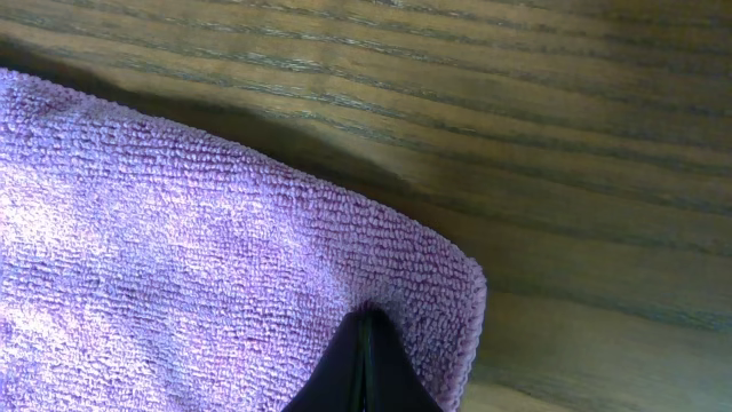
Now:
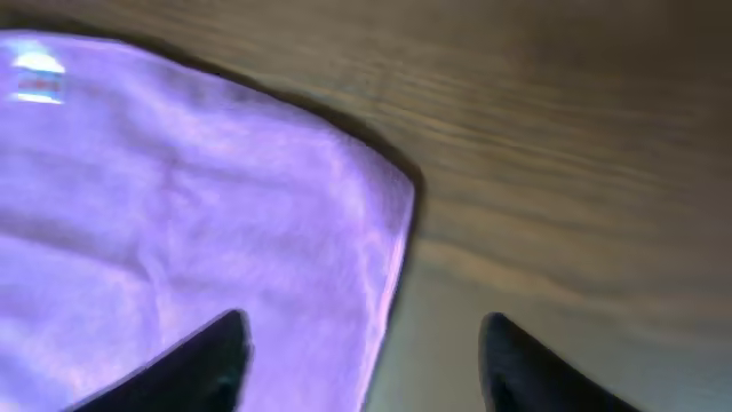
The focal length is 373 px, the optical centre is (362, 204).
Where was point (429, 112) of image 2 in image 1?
[447, 91]
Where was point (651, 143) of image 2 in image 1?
out of view
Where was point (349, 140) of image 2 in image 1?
[258, 174]
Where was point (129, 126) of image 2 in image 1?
out of view
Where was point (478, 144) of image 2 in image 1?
[579, 161]
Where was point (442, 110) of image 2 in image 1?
[479, 83]
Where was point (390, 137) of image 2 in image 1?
[357, 160]
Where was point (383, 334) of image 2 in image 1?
out of view
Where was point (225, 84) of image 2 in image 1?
out of view
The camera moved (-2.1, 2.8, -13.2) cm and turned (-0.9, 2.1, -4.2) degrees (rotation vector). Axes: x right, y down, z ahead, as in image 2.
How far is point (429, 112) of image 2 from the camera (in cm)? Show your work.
Same point in image 1: (447, 91)
Lens distortion: small
Corrected for the turn = (447, 91) rotated by (0.9, -2.1, 4.2) degrees = (441, 92)
Shift in y = 92 - 112 = -20 px
Pixels from centre = 92 - 204 = -112 px
Depth = (focal length * move down - pixels from centre * move ahead) / shift = (373 * 2.8 - (-112) * (-13.2)) / (-20) = (1044.4 - 1478.4) / (-20) = -434 / (-20) = 21.7 cm
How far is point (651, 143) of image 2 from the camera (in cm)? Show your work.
Same point in image 1: out of view, so can't triangulate
Estimated depth: about 21.0 cm
